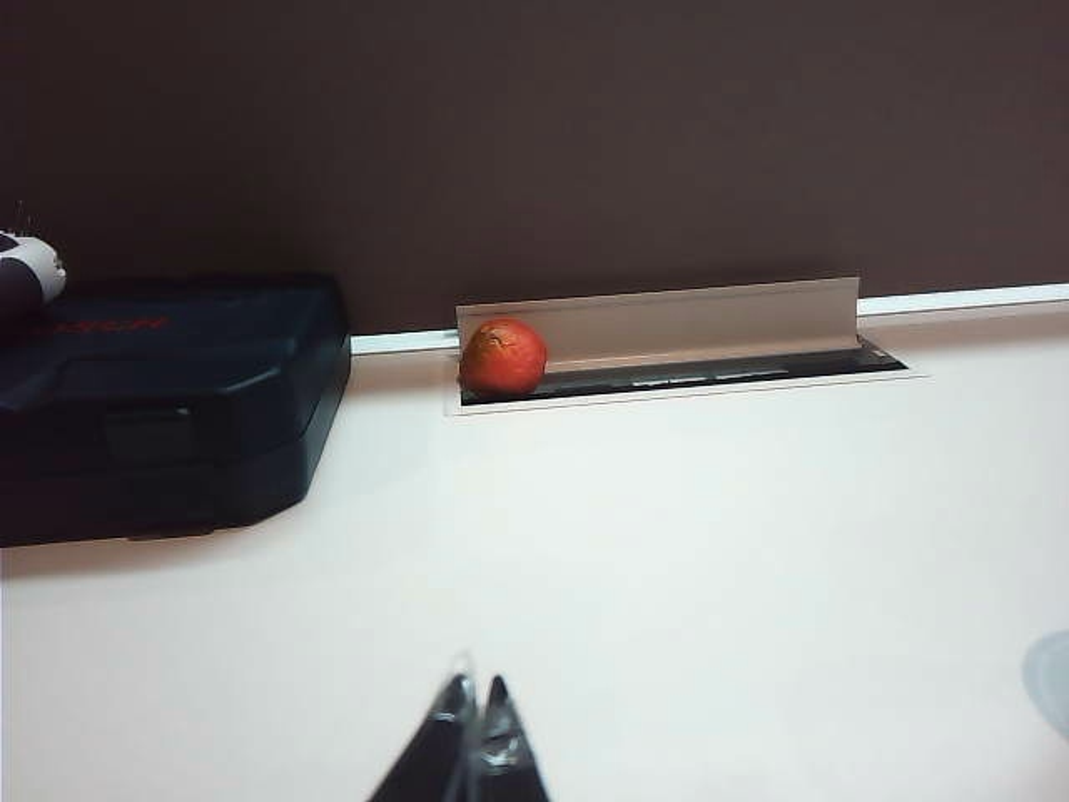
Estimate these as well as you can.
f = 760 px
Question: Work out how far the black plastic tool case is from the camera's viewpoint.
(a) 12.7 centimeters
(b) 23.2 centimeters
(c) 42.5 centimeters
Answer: (c) 42.5 centimeters

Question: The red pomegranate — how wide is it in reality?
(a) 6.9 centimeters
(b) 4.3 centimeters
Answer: (a) 6.9 centimeters

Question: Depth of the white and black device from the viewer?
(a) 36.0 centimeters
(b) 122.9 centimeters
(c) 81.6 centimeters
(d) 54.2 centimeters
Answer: (d) 54.2 centimeters

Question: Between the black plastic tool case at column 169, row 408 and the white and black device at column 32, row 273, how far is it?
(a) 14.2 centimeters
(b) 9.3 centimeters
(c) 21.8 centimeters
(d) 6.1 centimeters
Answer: (c) 21.8 centimeters

